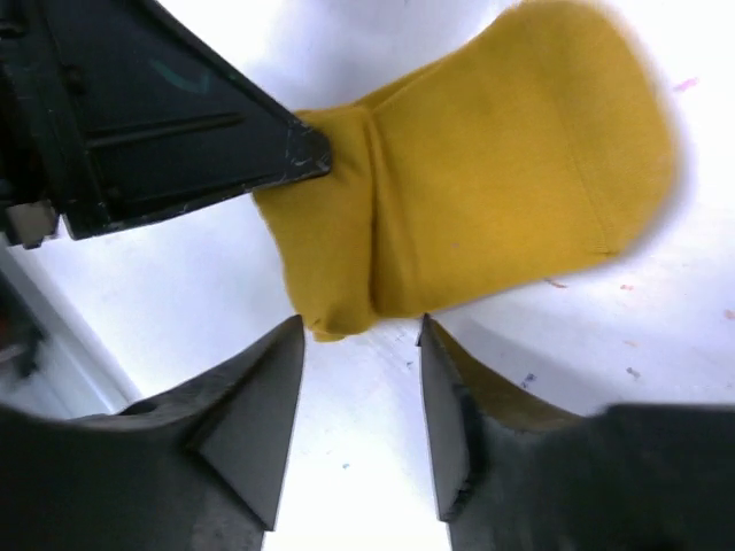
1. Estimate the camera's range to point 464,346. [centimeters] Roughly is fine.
17
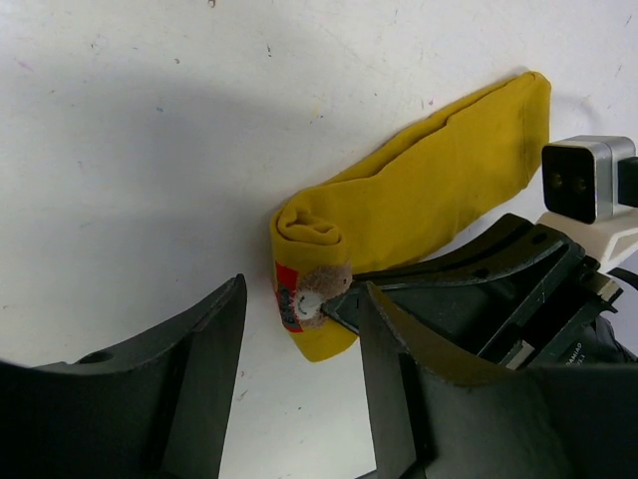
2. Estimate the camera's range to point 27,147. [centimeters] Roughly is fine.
12
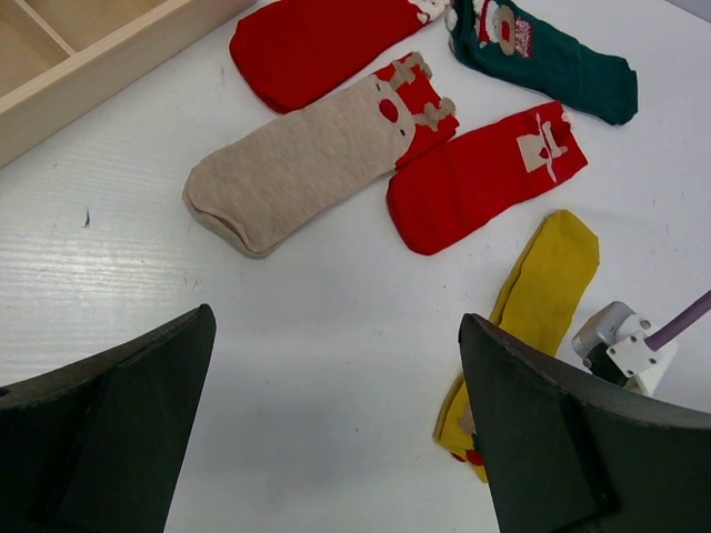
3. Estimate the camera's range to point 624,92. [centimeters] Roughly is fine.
50
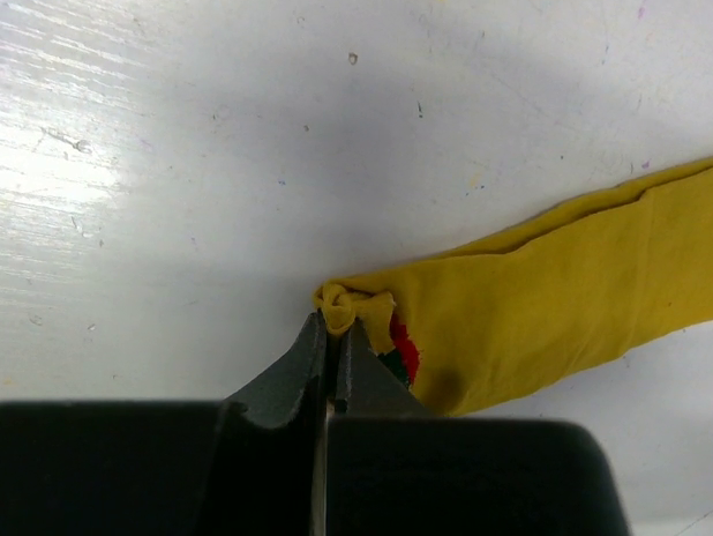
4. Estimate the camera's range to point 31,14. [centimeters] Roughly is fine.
10
